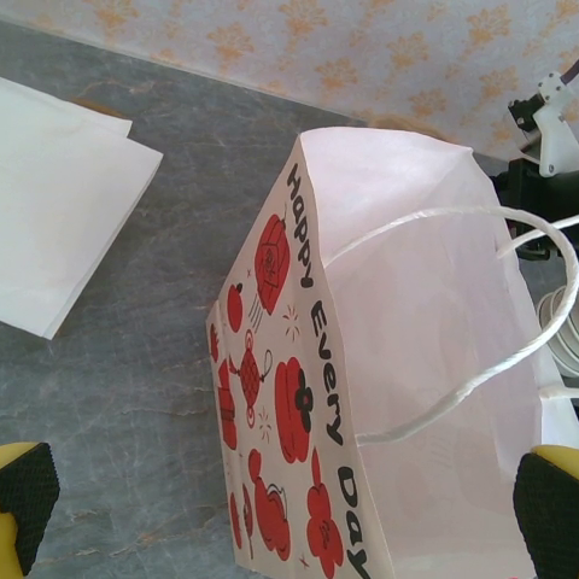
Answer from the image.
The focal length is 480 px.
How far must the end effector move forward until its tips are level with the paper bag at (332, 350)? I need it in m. 0.094 m
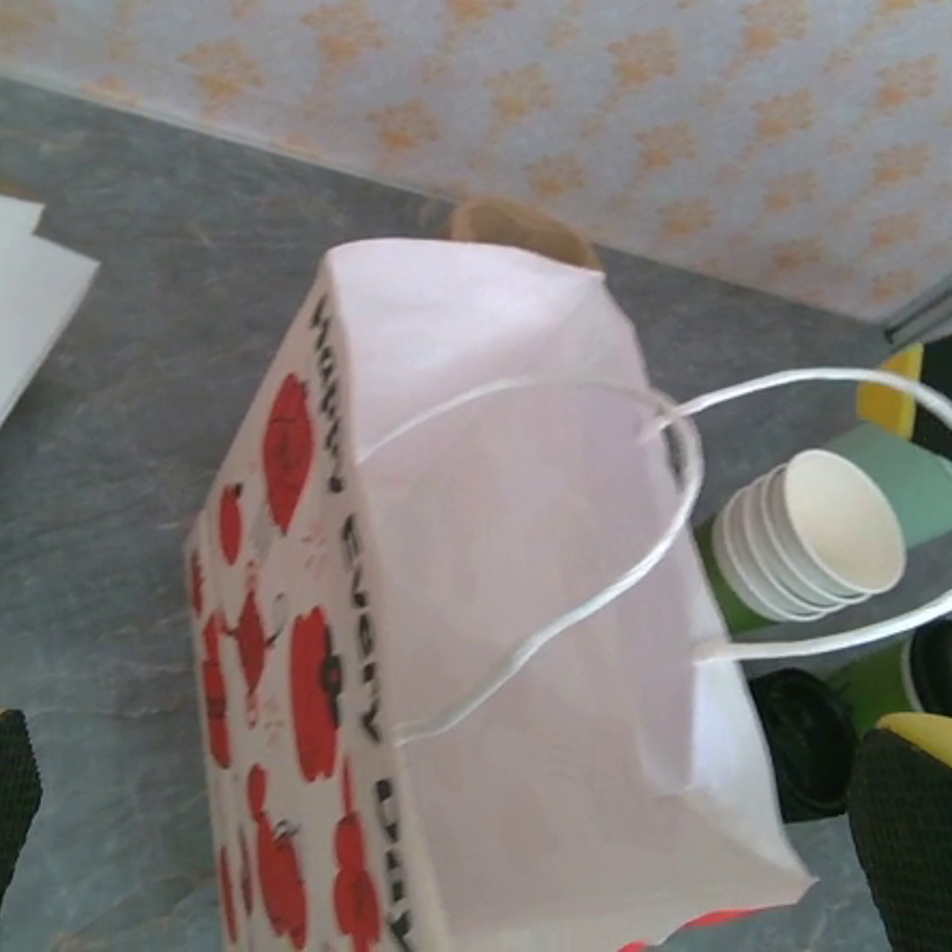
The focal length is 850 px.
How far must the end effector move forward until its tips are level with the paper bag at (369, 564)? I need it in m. 0.117 m
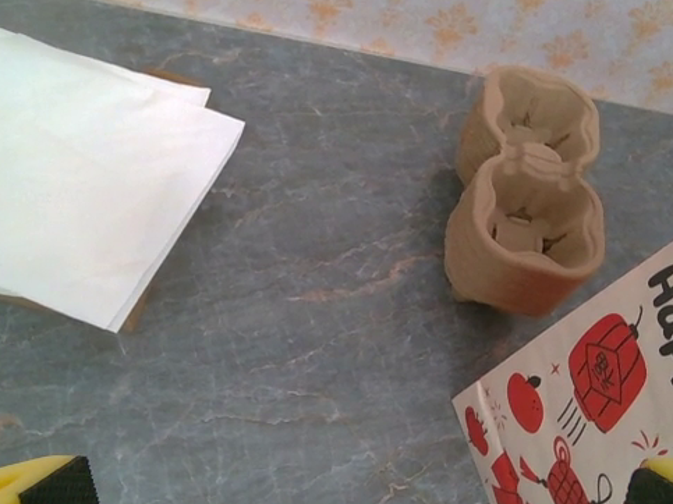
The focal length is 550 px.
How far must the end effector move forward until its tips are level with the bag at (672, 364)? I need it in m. 0.115 m
